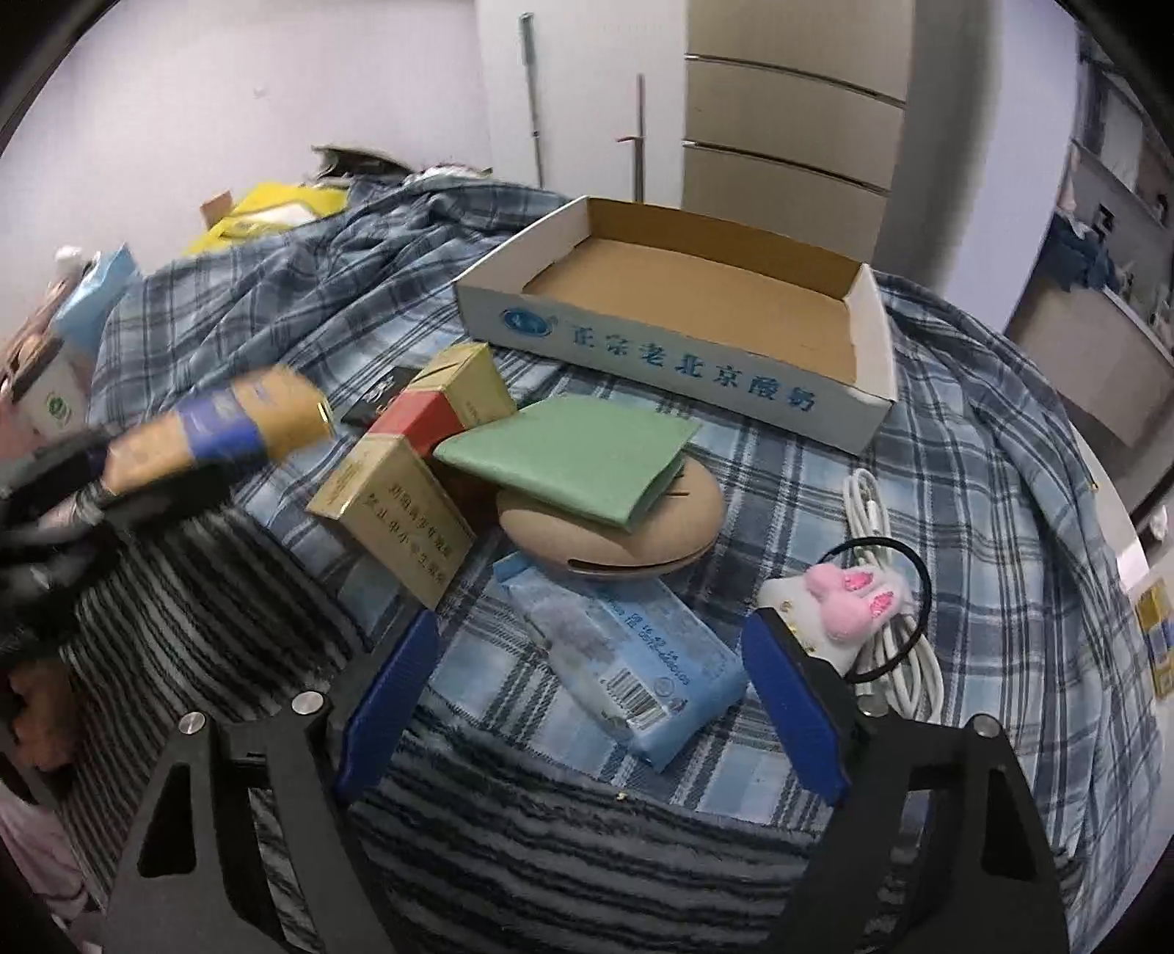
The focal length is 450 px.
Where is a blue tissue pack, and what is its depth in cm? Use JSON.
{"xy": [624, 661], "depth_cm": 12.4}
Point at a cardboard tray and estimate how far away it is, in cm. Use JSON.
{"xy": [873, 353], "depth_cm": 21.7}
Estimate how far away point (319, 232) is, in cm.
34.9
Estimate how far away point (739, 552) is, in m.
0.173
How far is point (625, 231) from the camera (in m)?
0.338
